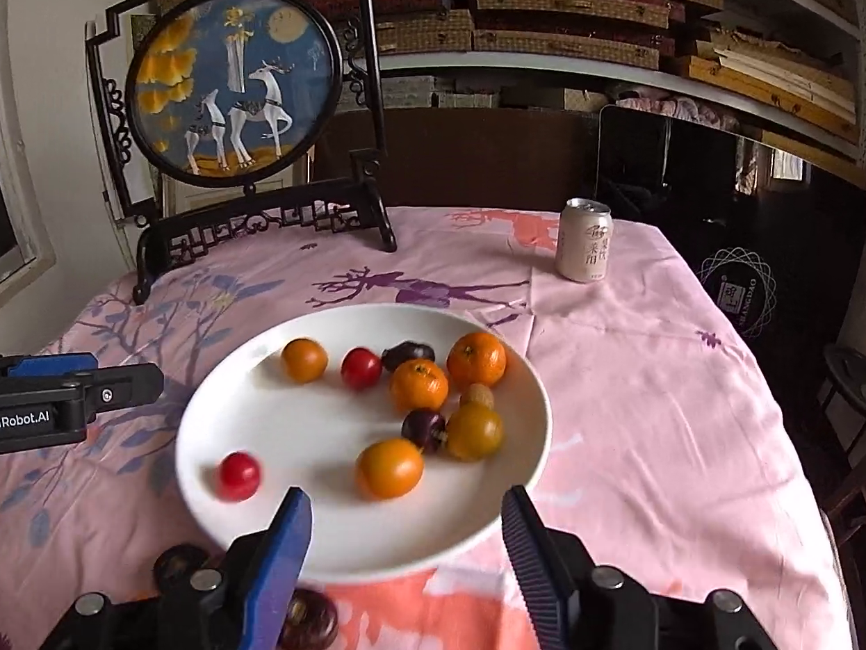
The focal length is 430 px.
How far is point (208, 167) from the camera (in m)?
0.500
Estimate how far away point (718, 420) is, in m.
0.280
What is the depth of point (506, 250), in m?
0.546
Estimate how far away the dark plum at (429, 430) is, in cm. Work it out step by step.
True size ≈ 2.9 cm
Edges: (402, 424), (446, 435)
Size in pixels = √((446 - 402)² + (435 - 424)²) = 45 px
Distance from the camera = focal length × true size / size in pixels = 430 × 2.9 / 45 = 27.7 cm
